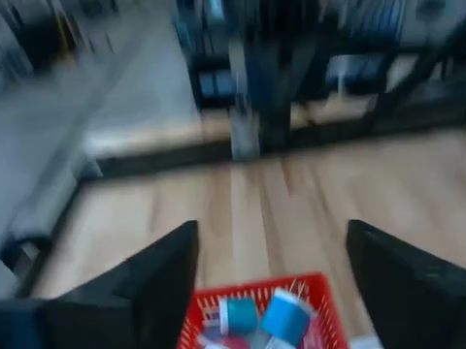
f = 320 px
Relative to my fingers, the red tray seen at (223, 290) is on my left.
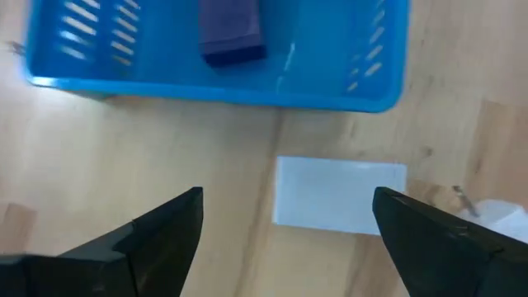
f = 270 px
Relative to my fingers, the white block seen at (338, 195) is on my right.
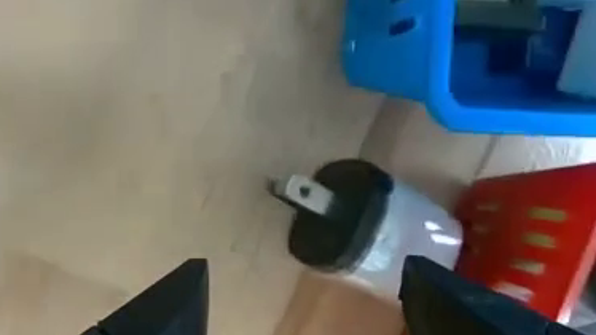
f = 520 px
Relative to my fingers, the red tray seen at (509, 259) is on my right.
